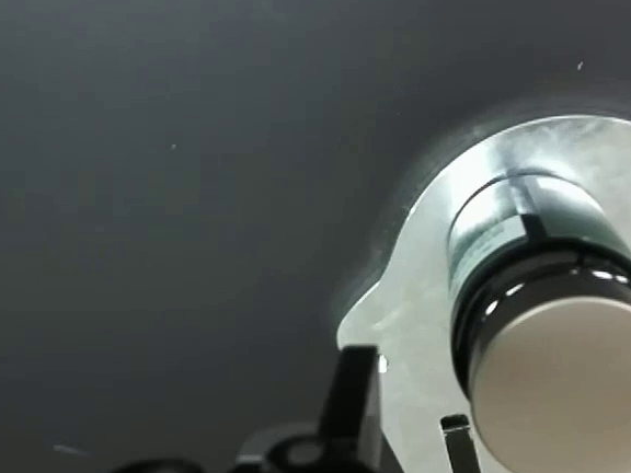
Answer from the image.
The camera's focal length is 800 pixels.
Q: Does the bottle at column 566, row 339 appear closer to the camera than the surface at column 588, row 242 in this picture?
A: yes
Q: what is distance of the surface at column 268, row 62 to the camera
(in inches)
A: approximately 12 in
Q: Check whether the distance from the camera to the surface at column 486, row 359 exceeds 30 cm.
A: no
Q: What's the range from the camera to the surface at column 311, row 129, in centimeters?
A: approximately 32 cm
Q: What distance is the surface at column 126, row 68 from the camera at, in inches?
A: approximately 13 in
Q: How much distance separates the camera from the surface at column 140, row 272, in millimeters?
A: approximately 351 mm
